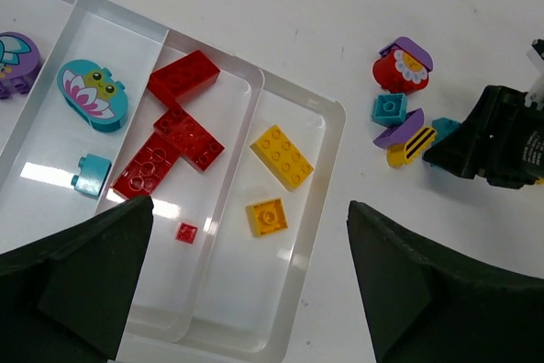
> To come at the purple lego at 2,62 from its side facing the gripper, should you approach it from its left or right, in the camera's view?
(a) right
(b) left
a
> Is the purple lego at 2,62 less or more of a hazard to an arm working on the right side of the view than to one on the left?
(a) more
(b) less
b
